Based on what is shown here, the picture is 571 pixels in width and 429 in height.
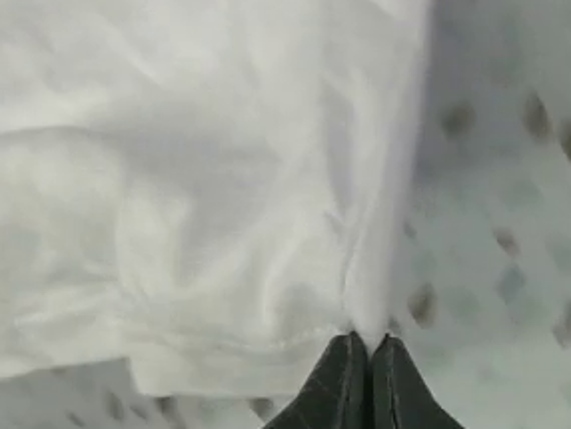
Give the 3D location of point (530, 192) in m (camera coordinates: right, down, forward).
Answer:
(0.115, -0.010, 0.362)

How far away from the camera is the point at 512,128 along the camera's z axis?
14.61 inches

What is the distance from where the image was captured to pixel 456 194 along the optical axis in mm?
383

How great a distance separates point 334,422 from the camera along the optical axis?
9.8cm

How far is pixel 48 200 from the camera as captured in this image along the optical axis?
332mm

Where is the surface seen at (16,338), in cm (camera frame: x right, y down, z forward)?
(-11.8, 5.5, 36.0)

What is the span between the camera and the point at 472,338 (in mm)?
371

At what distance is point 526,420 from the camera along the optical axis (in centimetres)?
35.1

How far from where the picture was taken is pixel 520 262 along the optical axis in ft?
1.184

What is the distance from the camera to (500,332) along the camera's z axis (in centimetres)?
36.3

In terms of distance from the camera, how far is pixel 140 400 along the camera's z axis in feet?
1.597

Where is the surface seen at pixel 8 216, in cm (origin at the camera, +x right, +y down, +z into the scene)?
(-11.3, 0.1, 34.0)
